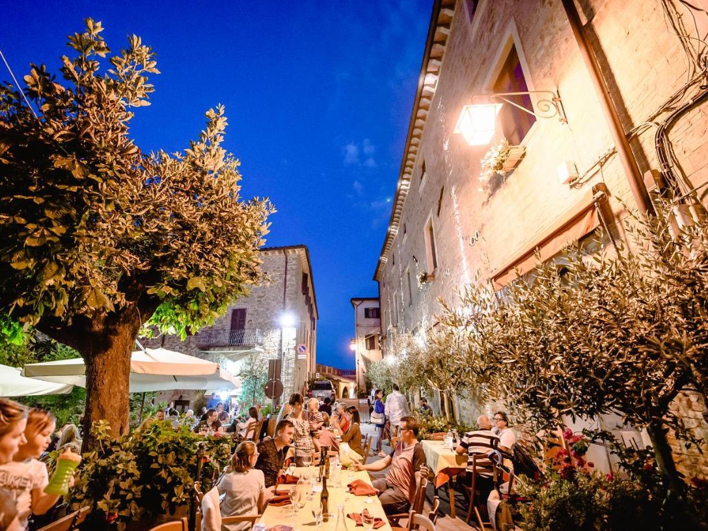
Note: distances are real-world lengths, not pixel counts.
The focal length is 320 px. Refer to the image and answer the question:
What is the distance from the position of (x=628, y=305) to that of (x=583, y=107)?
12.2 ft

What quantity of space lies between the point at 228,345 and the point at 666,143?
19.3m

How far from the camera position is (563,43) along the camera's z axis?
5.17m

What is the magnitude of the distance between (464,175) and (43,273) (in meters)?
9.19

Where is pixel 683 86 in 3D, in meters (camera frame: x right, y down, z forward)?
(3.27, -1.79, 3.39)

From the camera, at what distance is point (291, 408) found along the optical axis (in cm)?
731

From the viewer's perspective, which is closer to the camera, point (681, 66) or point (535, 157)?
point (681, 66)

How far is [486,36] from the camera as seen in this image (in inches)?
304

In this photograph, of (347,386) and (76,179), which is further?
(347,386)

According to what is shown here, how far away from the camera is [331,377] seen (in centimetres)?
3808

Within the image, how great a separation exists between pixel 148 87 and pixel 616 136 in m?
5.87

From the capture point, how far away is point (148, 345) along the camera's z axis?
19157 mm

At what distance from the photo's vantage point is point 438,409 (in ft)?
41.5

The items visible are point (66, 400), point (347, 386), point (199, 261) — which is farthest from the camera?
point (347, 386)

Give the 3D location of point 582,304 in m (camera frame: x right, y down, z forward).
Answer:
(1.92, 0.33, 2.84)

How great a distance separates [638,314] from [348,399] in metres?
33.9

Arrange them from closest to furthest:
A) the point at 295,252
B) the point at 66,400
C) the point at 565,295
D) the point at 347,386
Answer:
the point at 565,295
the point at 66,400
the point at 295,252
the point at 347,386

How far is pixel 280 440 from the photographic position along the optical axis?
569 centimetres

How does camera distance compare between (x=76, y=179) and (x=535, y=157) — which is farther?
(x=535, y=157)

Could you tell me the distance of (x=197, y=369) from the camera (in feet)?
23.0

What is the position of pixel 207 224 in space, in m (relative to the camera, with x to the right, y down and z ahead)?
(-2.24, -0.62, 4.79)

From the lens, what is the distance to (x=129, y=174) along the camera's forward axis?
382 cm

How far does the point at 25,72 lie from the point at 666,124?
6.80 metres
